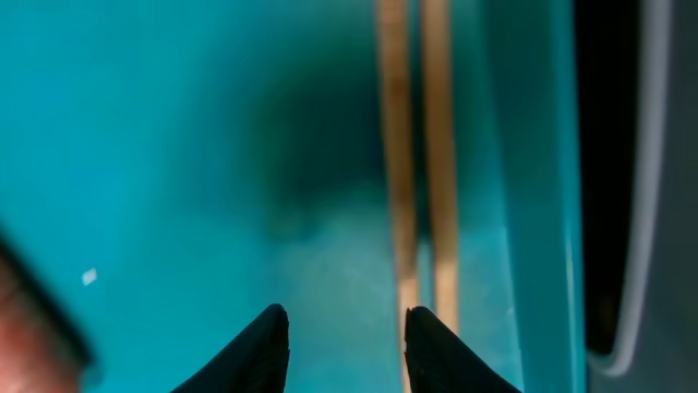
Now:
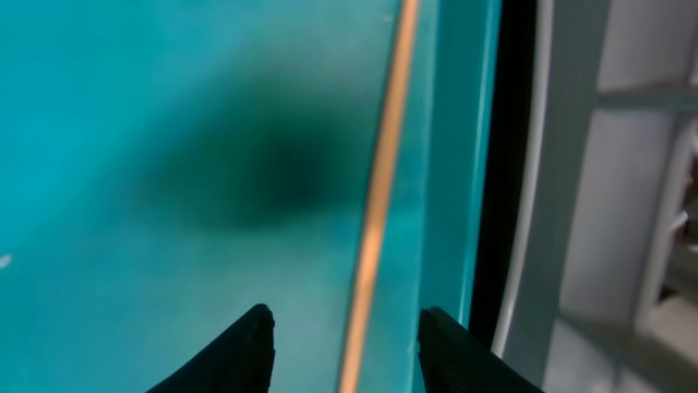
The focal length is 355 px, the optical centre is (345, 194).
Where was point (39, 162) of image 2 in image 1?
[88, 185]
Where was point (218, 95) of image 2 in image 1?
[217, 72]
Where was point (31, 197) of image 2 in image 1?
[93, 218]
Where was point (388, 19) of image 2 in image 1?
out of view
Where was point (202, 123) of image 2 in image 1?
[210, 109]
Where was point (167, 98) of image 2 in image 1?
[169, 92]
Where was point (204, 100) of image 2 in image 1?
[205, 83]
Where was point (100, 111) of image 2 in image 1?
[117, 123]
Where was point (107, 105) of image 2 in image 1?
[120, 115]
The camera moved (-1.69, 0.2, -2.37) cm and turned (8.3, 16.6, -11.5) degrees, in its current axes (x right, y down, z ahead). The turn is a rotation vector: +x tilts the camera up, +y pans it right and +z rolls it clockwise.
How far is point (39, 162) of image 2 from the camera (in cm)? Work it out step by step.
Same point in image 1: (88, 185)
Lens distortion: small
Without the rotation = (88, 185) rotated by (-8.3, -16.6, 11.5) degrees = (-110, 162)
Parallax in x = -110 - 39 = -149 px
Pixels from centre = -110 - 345 = -455 px
Depth = (focal length * move right - pixels from centre * move ahead) / parallax = (355 * (-1.69) - (-455) * (-2.37)) / (-149) = (-599.95 - 1078.35) / (-149) = -1678.3 / (-149) = 11.3 cm
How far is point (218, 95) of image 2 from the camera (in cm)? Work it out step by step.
Same point in image 1: (217, 72)
Lens distortion: small
Without the rotation = (217, 72) rotated by (-8.3, -16.6, 11.5) degrees = (121, 77)
Parallax in x = 121 - 218 = -97 px
Pixels from centre = 121 - 345 = -224 px
Depth = (focal length * move right - pixels from centre * move ahead) / parallax = (355 * (-1.69) - (-224) * (-2.37)) / (-97) = (-599.95 - 530.88) / (-97) = -1130.83 / (-97) = 11.7 cm
